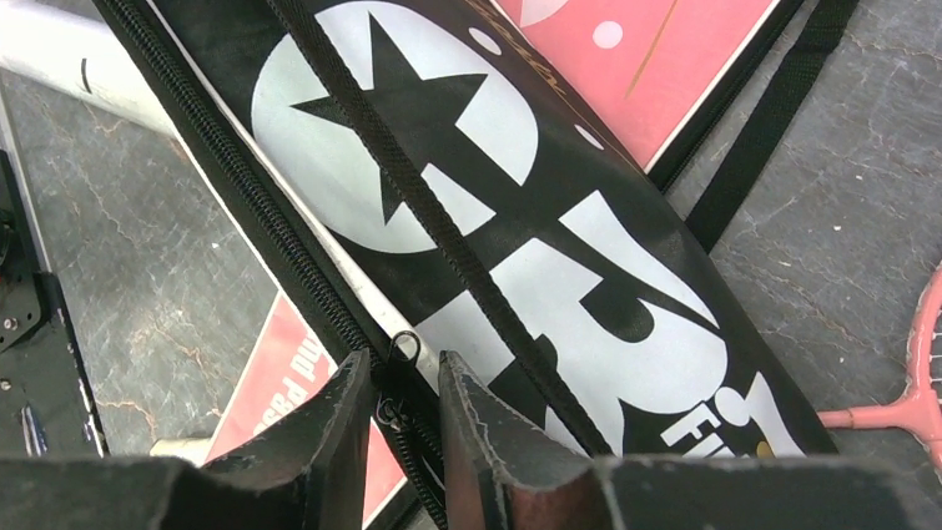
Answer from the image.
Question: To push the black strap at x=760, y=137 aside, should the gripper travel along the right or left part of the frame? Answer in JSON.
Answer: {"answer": "right"}

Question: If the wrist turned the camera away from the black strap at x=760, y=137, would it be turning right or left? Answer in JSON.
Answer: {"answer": "left"}

